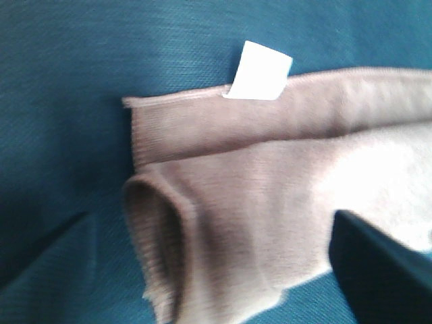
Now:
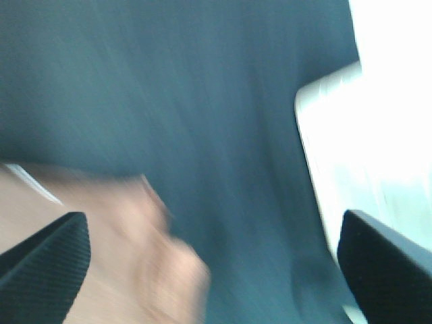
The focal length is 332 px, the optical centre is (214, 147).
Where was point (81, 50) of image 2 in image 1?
out of view
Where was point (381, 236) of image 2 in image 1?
on the gripper
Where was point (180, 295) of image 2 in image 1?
out of view
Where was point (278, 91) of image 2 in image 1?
out of view
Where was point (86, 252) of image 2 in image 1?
on the gripper
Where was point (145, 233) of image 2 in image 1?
out of view
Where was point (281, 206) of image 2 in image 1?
out of view
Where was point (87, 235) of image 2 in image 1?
on the gripper
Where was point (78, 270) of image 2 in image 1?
on the gripper
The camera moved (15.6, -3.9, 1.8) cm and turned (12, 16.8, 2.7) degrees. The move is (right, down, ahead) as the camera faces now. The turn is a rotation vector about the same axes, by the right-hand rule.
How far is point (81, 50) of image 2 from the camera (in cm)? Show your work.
Same point in image 1: out of view, so can't triangulate
Depth by eye ~ 27.9 cm
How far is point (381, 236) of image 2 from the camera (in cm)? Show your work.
Same point in image 1: it moves with the camera, so can't triangulate
Depth by eye ~ 9.7 cm
